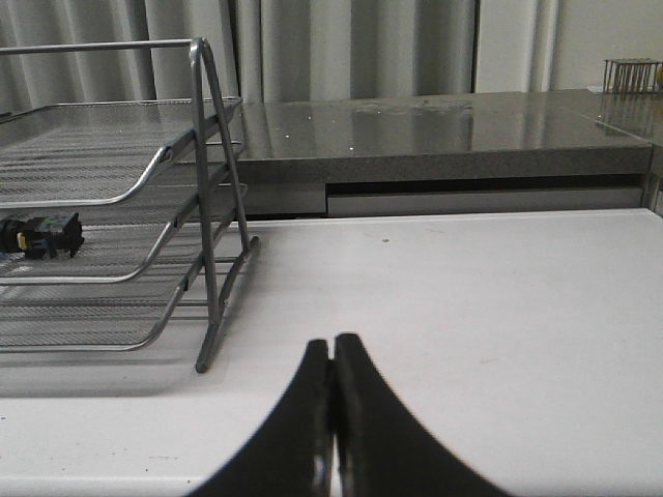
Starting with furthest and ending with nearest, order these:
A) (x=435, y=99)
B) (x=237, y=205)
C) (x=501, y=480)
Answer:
(x=435, y=99), (x=237, y=205), (x=501, y=480)

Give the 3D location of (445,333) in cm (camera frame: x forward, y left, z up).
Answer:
(47.5, -10.3, -9.0)

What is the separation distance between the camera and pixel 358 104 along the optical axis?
3.828 feet

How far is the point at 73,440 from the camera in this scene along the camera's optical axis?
1.224 feet

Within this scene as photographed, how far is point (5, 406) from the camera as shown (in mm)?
407

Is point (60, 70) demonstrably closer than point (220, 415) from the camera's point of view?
No

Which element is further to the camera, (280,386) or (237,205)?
(237,205)

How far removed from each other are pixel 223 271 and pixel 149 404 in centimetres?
21.3

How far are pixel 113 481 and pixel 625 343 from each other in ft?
1.39

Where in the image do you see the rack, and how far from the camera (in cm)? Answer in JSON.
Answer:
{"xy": [156, 166], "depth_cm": 38.6}

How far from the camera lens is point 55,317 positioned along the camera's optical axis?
1.633ft

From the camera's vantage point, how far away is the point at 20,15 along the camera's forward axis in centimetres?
113.4

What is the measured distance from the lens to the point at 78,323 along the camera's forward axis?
489 millimetres

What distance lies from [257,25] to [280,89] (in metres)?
0.15

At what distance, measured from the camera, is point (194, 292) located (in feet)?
1.78

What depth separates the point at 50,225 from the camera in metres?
0.43

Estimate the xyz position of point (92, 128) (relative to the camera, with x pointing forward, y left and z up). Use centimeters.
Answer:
(61.2, 29.1, 13.0)

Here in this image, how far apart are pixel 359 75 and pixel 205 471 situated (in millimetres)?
1039
